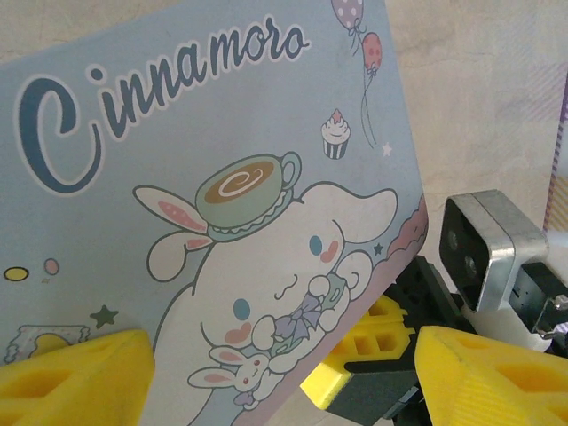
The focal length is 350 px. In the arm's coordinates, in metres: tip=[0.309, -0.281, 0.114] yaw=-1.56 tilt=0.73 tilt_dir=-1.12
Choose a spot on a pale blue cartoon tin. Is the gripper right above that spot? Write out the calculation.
Pale blue cartoon tin: pixel (222, 177)
Spot straight below the gripper: (219, 305)
Gap right in the picture ≈ 0.003 m
Gap up in the picture ≈ 0.044 m
Picture right, in the arm's axes = (cos(yaw), sin(yaw)) = (cos(-1.56), sin(-1.56)) = (0.011, -1.000)
Picture up, in the arm's axes = (-sin(yaw), cos(yaw)) = (1.000, 0.011)
Move = gap right × picture right + gap up × picture up = 0.003 × (0.011, -1.000) + 0.044 × (1.000, 0.011) = (0.044, -0.003) m
Target = tip + move = (0.309, -0.281) + (0.044, -0.003) = (0.353, -0.284) m
Length of the move = √(0.044² + (-0.003)²) = 0.044 m
Lined up (within 0.02 m)? 0.044 ≥ 0.02, so no
